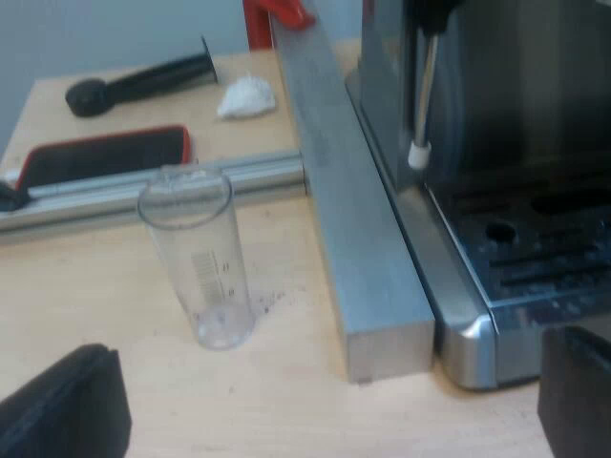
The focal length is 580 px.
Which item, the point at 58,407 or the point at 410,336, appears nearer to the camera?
the point at 58,407

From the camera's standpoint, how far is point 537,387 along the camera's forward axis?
0.33m

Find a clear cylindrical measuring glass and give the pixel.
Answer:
(200, 267)

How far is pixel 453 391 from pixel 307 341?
0.305 ft

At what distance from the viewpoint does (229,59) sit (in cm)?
65.2

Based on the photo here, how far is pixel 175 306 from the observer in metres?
0.40

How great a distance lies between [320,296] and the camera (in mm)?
393

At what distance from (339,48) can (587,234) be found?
1.245 ft

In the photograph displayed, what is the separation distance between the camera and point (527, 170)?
39.2cm

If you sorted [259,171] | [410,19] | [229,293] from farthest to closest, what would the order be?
[259,171]
[229,293]
[410,19]

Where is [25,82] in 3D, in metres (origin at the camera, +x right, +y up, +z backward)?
(-0.383, 0.215, -0.777)

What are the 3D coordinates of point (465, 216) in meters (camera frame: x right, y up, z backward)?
(0.096, 0.017, -0.365)

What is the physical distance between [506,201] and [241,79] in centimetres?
30.5

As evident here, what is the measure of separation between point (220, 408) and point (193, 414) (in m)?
0.01

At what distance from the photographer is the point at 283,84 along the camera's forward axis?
59.4cm

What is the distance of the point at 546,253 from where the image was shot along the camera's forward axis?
0.34 meters

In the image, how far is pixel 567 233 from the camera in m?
0.35
